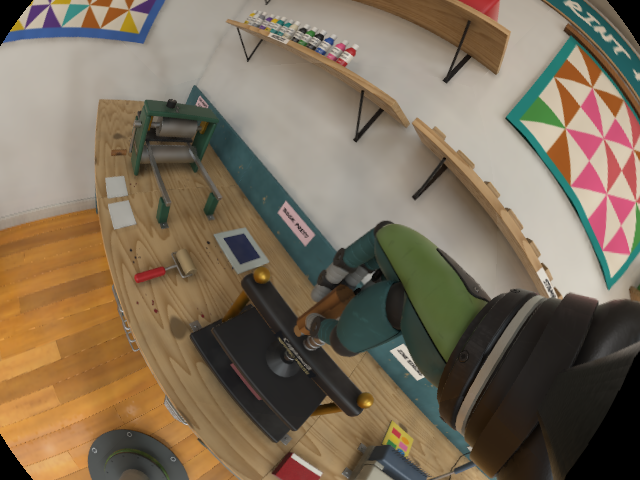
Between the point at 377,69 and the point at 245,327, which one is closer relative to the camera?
the point at 245,327

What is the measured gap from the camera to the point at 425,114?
1.761 ft

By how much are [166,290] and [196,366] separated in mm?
201

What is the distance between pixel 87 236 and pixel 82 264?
233 millimetres

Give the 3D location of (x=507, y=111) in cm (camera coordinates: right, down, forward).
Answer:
(52.5, -36.0, 40.1)

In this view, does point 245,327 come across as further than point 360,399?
Yes

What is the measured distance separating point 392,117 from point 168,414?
1.648 m

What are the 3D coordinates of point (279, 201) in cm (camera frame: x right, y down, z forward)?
(-15.1, -14.4, 82.3)

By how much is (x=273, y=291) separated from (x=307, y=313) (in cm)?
21.0

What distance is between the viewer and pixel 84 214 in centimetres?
101.0

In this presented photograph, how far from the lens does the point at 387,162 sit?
633 millimetres

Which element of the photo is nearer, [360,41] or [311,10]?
[360,41]

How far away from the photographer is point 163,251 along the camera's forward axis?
521mm

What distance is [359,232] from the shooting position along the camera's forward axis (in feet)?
2.390

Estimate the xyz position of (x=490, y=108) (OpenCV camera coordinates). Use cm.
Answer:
(47.9, -36.9, 42.8)

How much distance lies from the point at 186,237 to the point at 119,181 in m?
0.334

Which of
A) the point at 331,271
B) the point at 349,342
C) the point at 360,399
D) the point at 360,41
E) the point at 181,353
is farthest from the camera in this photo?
the point at 360,41

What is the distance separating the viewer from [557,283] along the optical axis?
0.396 m

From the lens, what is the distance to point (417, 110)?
546mm

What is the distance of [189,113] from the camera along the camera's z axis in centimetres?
58.3

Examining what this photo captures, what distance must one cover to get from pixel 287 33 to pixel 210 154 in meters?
0.659

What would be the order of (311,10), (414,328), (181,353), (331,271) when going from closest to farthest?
1. (414,328)
2. (331,271)
3. (181,353)
4. (311,10)

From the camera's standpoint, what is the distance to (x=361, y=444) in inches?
17.93
